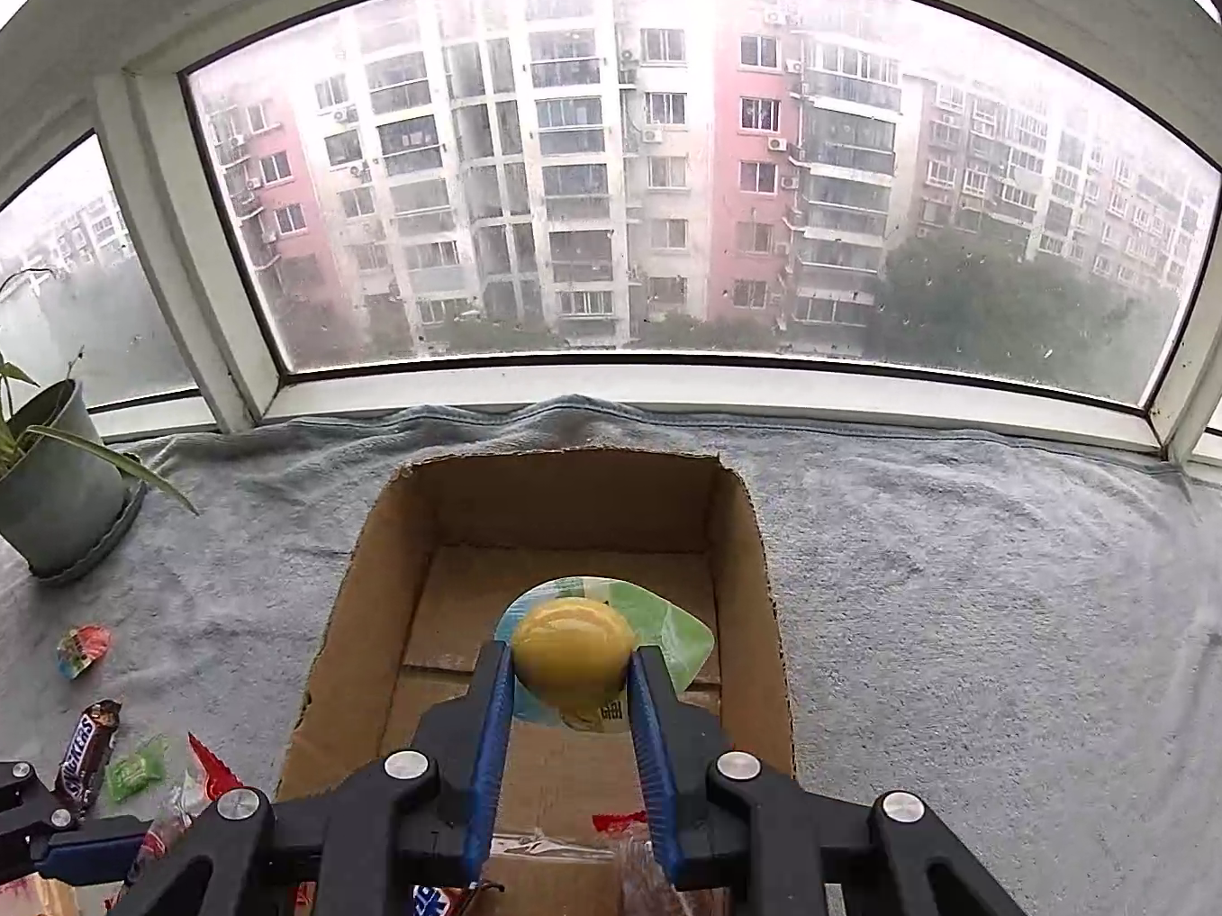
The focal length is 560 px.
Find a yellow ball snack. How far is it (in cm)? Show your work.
Location: (573, 648)
Opposite edges: (527, 612), (620, 690)
Apparent size = sqrt((620 - 527)^2 + (690 - 612)^2) = 121 px
Actual size ≈ 2.6 cm
Depth = focal length * actual size / apparent size = 560 * 2.6 / 121 = 12.0 cm
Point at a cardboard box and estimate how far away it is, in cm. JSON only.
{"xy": [663, 505], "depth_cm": 27.6}
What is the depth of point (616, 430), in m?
0.359
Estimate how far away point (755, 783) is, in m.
0.072
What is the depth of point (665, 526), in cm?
28.5
